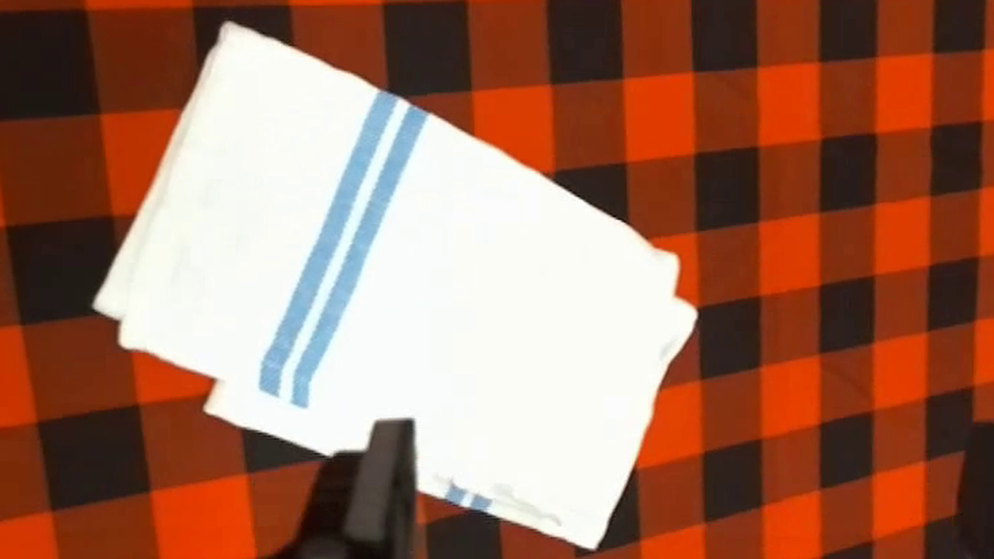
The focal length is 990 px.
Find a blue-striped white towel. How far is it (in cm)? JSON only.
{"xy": [469, 286], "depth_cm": 46.0}
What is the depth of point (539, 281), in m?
0.47
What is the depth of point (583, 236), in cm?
47.9
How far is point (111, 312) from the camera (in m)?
0.41
